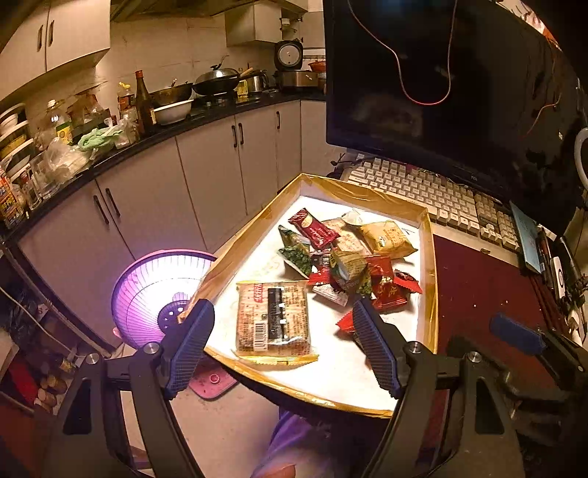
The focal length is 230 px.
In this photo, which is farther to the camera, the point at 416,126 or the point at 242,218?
the point at 242,218

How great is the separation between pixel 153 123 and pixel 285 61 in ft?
4.579

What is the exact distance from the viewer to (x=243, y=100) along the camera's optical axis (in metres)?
1.218

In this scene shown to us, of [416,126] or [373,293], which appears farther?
[416,126]

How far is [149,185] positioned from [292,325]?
2.829 ft

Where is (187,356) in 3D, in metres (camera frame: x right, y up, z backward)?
(-0.038, -0.046, -0.077)

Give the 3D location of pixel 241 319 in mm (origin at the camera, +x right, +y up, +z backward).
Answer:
(-41, -74, -206)

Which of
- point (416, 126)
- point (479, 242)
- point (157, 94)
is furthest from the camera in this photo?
point (157, 94)

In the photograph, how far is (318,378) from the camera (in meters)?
0.180

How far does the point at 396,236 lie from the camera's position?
27.8cm

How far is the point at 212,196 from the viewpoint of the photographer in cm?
114.1

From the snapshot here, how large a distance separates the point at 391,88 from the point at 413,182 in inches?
7.89

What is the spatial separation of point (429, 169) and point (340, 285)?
1.253 ft

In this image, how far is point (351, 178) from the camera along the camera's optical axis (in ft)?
1.335

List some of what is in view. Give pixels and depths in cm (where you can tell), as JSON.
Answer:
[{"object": "dark red table cover", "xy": [478, 294]}, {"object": "purple fan heater", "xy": [154, 294], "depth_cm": 52.3}, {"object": "flat clear-wrapped cracker pack", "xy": [274, 318]}, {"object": "white keyboard", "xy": [423, 191], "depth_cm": 38.2}, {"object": "shallow gold-rimmed tray", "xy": [428, 257], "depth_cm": 25.5}]

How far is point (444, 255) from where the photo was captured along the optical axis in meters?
0.298

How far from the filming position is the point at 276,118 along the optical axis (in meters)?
1.353

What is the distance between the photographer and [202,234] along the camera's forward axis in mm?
1158
